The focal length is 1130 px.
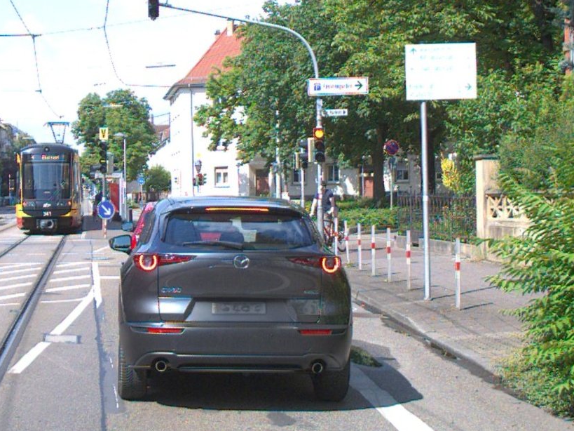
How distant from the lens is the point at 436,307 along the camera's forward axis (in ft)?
50.9

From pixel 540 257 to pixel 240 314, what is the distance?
2.58 metres

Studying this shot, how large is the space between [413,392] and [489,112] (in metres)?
14.9

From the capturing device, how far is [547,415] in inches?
337

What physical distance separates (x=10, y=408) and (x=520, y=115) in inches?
661

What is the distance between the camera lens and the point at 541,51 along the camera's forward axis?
3677 cm

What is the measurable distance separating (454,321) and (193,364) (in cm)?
674

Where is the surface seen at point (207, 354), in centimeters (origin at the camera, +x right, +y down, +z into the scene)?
(-57, 94, 806)

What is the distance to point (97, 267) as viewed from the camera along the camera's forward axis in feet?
78.4

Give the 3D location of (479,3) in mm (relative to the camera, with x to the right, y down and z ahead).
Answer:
(5931, -6271, 35611)

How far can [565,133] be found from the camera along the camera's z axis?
20325 millimetres

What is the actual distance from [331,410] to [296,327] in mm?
762

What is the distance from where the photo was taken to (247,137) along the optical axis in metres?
76.5

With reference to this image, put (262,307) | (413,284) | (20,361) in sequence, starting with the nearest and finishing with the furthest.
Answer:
(262,307) → (20,361) → (413,284)

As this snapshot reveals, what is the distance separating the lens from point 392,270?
866 inches

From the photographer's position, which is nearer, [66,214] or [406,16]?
[406,16]

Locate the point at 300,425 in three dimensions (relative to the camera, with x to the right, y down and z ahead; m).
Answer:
(0.09, 1.37, 7.82)

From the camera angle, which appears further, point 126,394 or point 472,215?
point 472,215

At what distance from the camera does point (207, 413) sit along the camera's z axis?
8165 millimetres

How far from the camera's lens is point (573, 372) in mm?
8818

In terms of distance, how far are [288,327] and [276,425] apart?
0.68 m

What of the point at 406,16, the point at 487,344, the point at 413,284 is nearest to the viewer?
the point at 487,344
